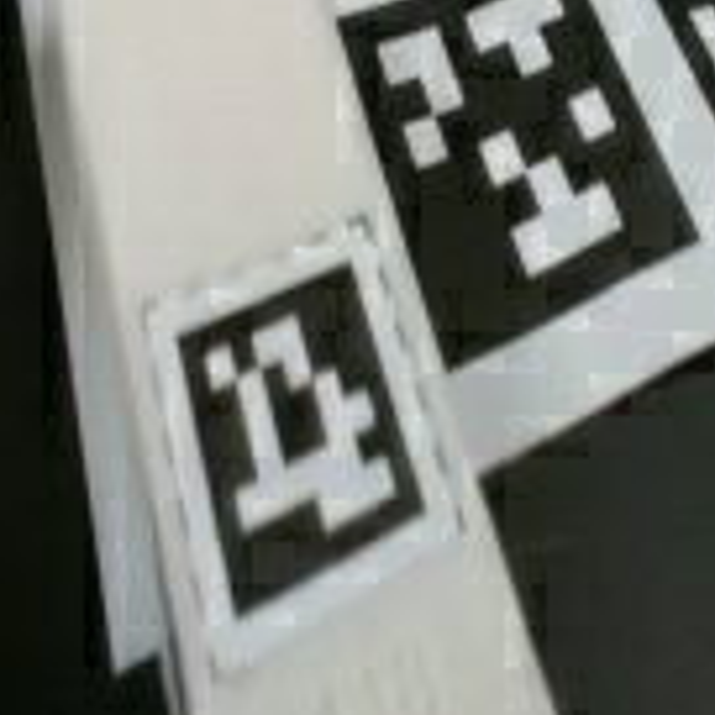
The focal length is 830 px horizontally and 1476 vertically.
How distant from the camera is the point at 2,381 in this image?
117 mm

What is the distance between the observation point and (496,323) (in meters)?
0.129

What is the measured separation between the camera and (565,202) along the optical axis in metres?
0.140

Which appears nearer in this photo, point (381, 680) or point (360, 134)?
point (381, 680)

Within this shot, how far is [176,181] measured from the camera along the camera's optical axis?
0.093 meters

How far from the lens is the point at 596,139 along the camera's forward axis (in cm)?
14.6

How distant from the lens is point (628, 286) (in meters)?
0.134

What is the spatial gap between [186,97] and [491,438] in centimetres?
5.2

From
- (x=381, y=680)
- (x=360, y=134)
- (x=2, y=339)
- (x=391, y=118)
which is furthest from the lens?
(x=391, y=118)

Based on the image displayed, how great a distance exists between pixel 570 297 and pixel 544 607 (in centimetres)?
3.3

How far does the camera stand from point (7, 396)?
11.6 centimetres

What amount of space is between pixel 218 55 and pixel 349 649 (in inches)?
1.83

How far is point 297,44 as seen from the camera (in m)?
0.102

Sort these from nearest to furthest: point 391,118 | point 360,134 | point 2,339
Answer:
point 360,134
point 2,339
point 391,118

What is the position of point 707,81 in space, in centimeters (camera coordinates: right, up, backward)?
(6.5, 2.9, -15.5)

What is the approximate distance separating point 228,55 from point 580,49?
3.13 inches

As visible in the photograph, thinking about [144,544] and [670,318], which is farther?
[670,318]

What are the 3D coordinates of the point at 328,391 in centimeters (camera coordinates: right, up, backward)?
(-0.3, -0.2, -8.4)

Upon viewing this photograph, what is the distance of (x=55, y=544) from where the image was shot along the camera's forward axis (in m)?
0.109

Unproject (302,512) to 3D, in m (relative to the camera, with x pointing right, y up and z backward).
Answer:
(-0.005, -0.008, -0.079)

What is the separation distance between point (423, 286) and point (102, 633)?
5.6 cm

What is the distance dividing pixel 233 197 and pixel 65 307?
4.1 centimetres

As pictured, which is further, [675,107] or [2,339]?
[675,107]
